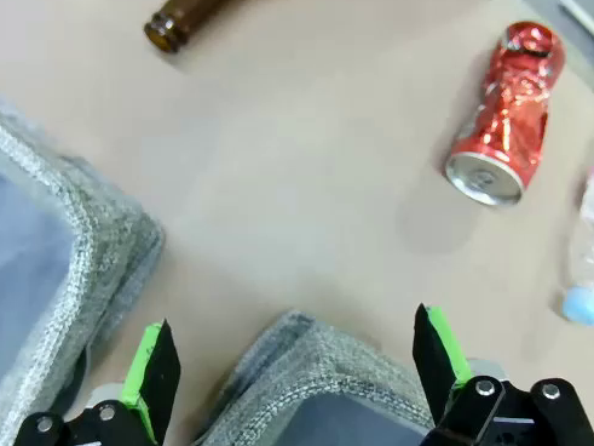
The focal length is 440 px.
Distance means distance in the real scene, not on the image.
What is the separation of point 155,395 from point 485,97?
251 mm

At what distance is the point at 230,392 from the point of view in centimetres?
23.6

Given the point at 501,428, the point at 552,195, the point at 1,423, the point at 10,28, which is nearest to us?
the point at 501,428

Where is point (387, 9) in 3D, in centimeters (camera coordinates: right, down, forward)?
(6.4, -14.8, 27.8)

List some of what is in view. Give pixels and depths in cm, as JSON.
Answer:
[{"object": "blue cap", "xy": [584, 306], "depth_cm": 24.7}]

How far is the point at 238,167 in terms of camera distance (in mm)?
251

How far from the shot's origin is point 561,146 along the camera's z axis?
0.961 feet

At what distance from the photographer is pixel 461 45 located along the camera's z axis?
0.285 meters

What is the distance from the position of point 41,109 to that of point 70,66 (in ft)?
0.109

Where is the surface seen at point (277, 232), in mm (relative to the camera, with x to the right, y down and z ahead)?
(-11, 5, 251)

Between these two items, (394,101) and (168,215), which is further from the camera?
(394,101)

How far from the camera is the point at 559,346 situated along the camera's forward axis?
0.910 ft

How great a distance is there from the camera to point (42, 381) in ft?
0.421

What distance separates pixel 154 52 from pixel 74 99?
0.058 meters

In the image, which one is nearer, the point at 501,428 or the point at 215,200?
the point at 501,428

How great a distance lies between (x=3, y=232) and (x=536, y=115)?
0.331m

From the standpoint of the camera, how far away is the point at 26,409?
12.7 centimetres

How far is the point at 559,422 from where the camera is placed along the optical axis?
81 mm
